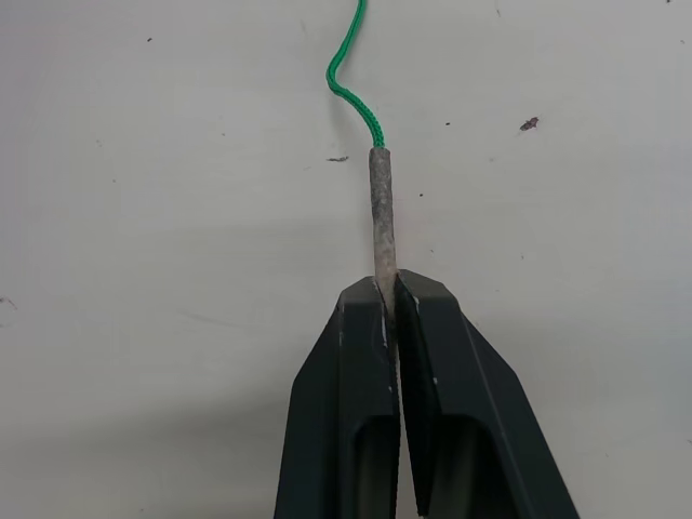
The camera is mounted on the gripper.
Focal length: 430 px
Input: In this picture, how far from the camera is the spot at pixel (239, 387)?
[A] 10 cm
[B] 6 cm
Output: A
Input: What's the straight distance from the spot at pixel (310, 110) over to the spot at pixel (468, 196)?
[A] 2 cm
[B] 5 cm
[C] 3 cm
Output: B
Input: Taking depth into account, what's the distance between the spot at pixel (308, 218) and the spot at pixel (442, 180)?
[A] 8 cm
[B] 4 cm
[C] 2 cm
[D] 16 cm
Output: B
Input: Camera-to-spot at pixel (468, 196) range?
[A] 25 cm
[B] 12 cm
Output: B
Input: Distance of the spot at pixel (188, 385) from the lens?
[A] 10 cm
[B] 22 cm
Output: A
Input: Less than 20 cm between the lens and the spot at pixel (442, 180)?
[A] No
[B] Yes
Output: B
